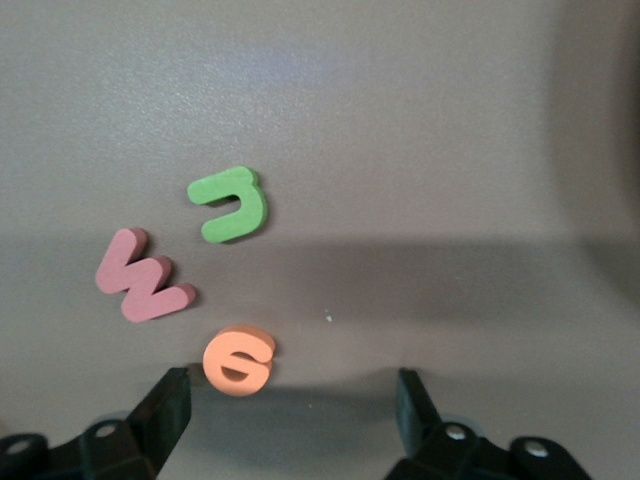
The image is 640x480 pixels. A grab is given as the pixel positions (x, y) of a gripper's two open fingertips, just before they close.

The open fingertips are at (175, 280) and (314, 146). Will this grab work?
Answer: No

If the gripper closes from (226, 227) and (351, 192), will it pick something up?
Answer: No

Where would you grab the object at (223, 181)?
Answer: [[171, 219], [295, 188]]

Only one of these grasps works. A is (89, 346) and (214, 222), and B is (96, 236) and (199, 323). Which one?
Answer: B

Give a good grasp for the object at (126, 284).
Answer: [[108, 313], [178, 241]]

